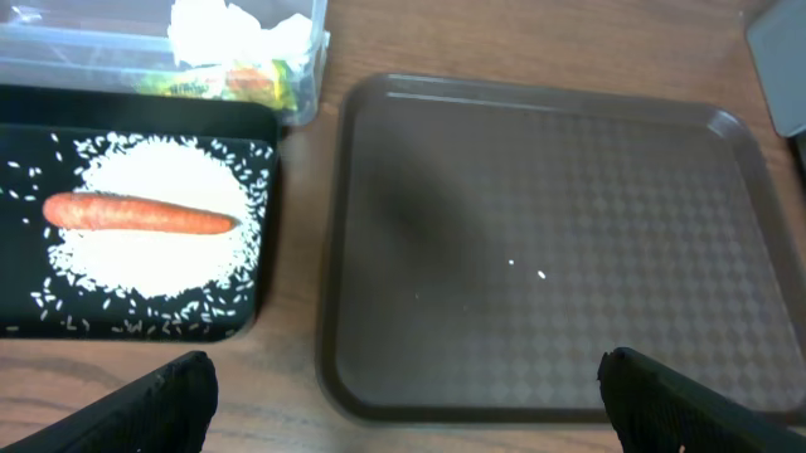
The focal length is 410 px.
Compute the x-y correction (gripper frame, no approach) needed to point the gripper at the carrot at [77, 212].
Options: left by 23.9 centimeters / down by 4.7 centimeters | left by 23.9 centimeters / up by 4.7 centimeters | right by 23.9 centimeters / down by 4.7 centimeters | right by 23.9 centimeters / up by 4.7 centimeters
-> left by 23.9 centimeters / down by 4.7 centimeters
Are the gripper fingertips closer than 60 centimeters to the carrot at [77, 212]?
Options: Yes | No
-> Yes
